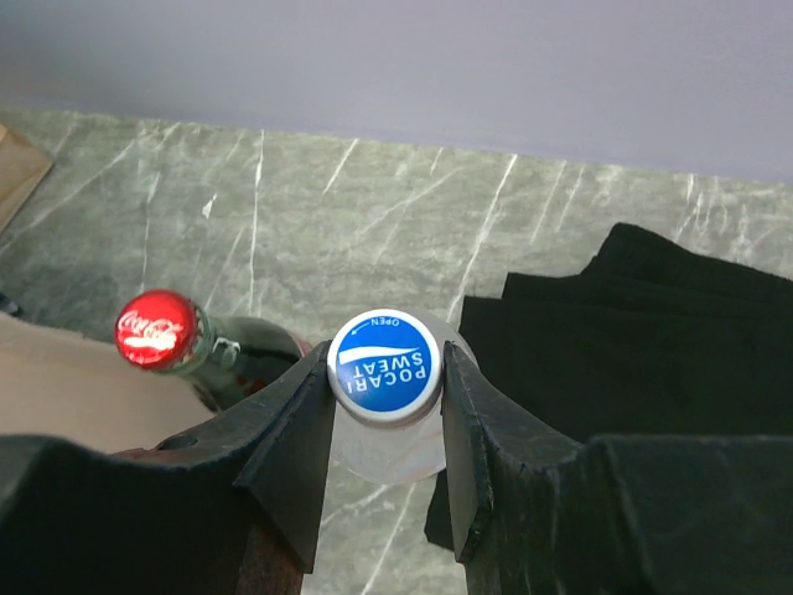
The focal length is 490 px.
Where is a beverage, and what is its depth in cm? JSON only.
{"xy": [387, 352], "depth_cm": 12.1}
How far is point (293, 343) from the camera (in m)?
0.249
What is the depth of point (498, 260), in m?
0.423
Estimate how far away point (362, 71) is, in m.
0.388
